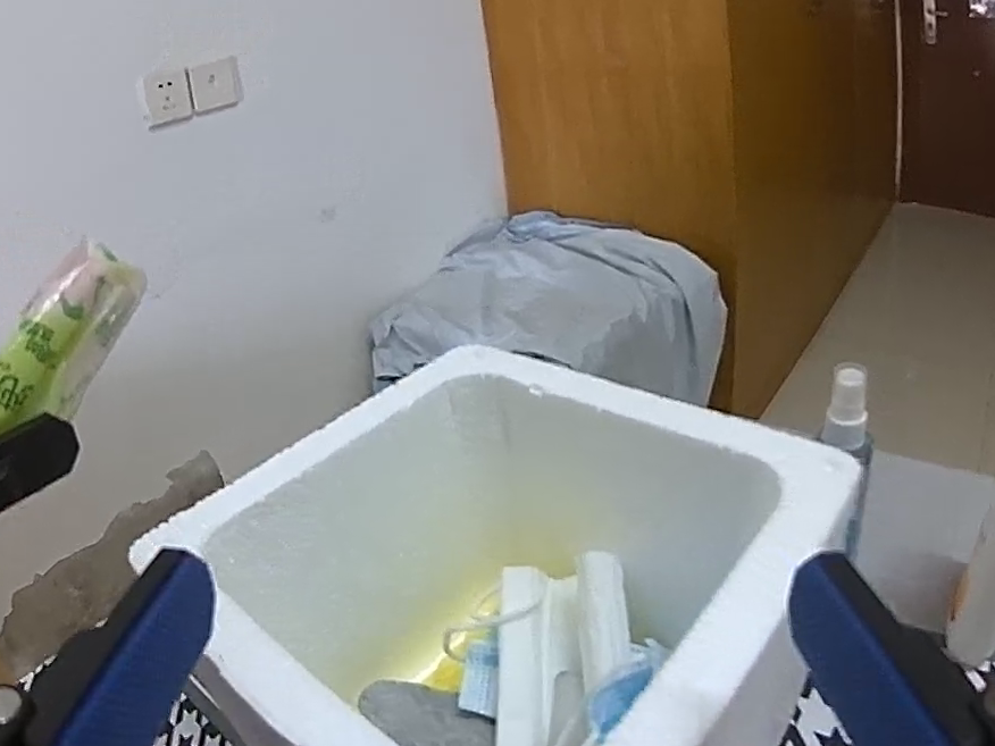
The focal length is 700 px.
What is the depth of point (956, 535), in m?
0.354
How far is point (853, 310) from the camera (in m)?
2.235
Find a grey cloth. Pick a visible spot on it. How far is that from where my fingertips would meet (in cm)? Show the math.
Where the fingertips would meet: pixel (505, 547), depth ≈ 12.9 cm
Grey cloth: pixel (627, 307), depth ≈ 126.5 cm
Ahead = object depth - fingertip depth = 126.5 - 12.9 = 113.6 cm
Right of the fingertips ≈ 23.4 cm
Down from the fingertips ≈ -12.5 cm
Distance = √(ahead² + right² + down²) = √(113.6² + 23.4² + (-12.5)²) = 116.7 cm
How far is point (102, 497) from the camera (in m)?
1.032
